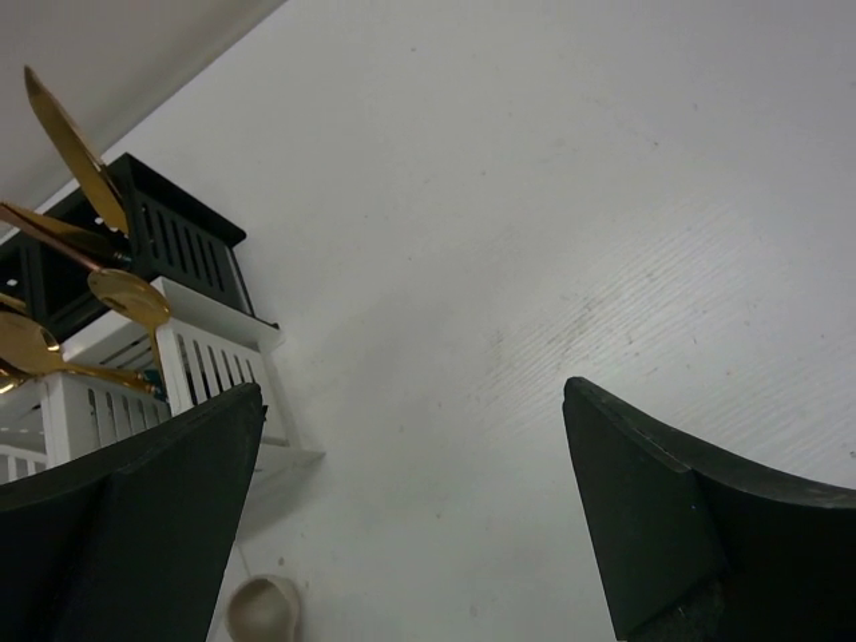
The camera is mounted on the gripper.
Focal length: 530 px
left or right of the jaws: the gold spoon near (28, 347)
left
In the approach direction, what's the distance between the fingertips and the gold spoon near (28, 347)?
108 mm
